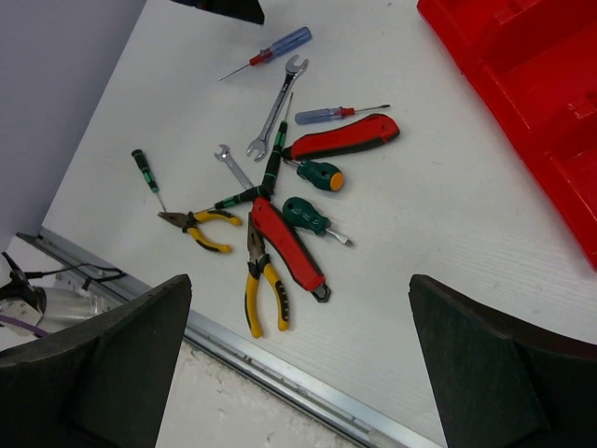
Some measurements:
### From the middle of the image, which direction, right or left, should a sideways sweep go so that it meets the red tray located at (525, 51) on its way to the border?
(a) right (b) left
a

### Suppose the red tray located at (525, 51) gets bumped leftward in the photo. Does that move it toward the centre?
(a) yes (b) no
a

